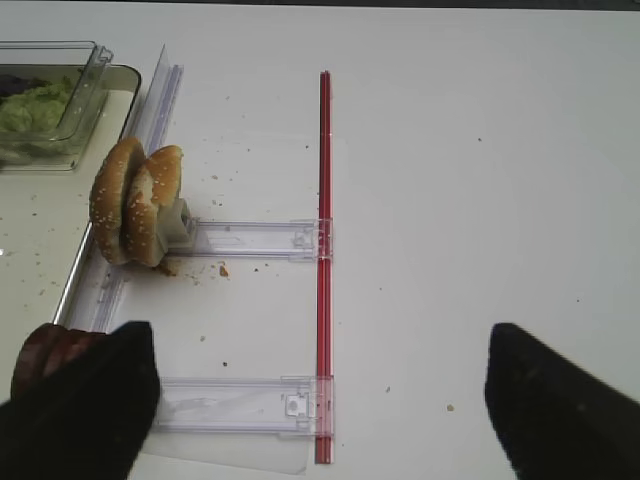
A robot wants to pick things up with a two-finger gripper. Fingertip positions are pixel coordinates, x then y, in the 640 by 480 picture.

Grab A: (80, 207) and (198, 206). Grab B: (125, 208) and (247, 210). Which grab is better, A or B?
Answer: A

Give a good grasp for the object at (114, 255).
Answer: [[77, 200], [206, 187]]

